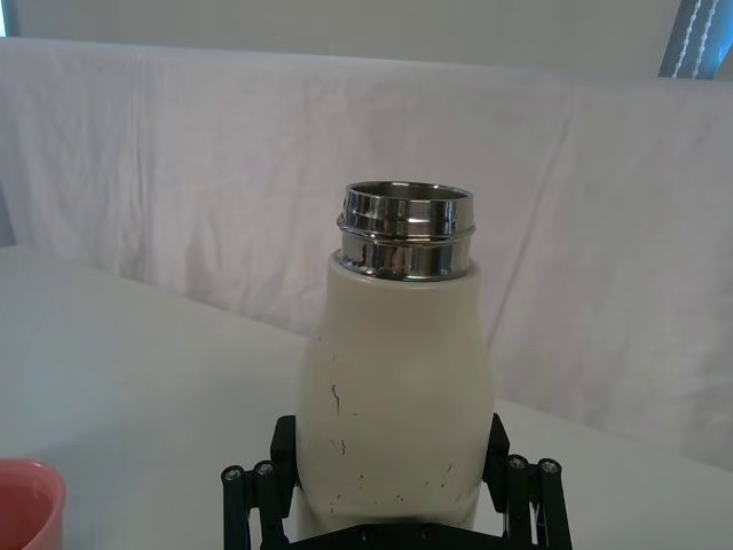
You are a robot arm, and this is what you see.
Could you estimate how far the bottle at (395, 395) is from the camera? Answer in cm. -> Around 13.2 cm.
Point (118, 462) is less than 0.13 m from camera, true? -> No.
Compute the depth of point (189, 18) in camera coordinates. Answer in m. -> Around 0.829 m.
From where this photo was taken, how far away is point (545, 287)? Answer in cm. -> Around 44.8 cm.
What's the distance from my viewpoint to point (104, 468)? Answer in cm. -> Around 30.9 cm.
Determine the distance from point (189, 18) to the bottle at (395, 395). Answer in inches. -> Around 36.8 in.
